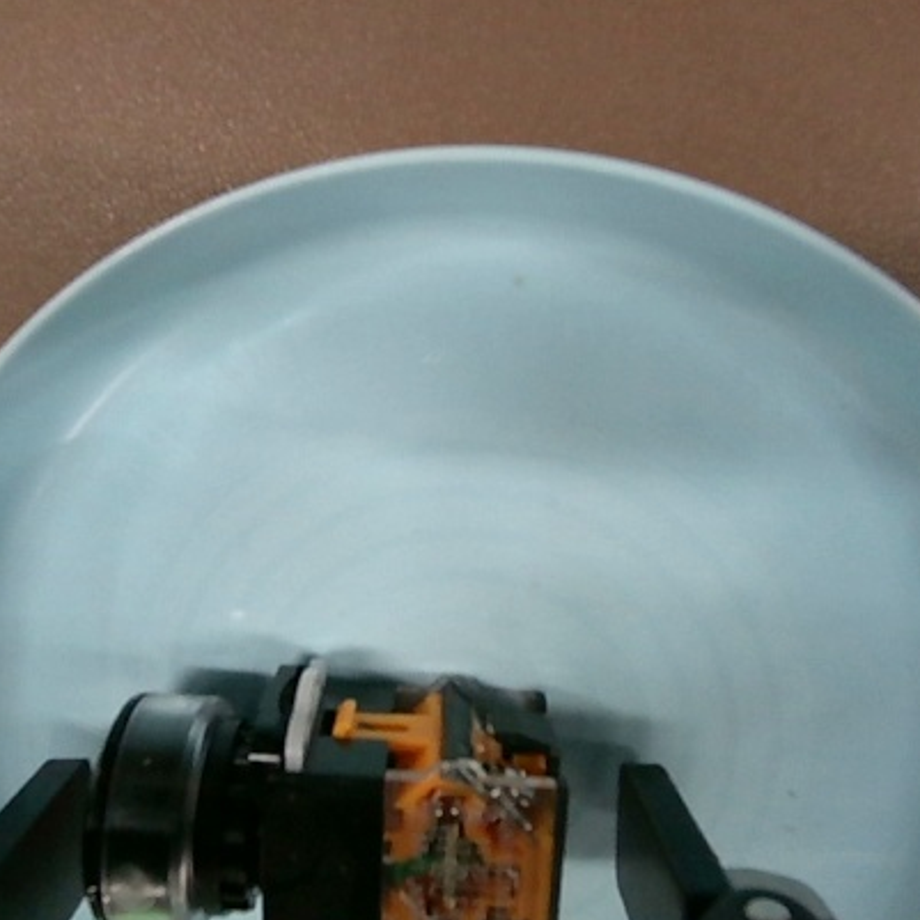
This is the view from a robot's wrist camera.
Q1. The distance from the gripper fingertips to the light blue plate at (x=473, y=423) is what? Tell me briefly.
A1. 7.9 centimetres in a straight line.

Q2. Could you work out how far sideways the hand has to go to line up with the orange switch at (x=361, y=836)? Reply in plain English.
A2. Roughly 0.4 centimetres to the right for the orange switch at (x=361, y=836).

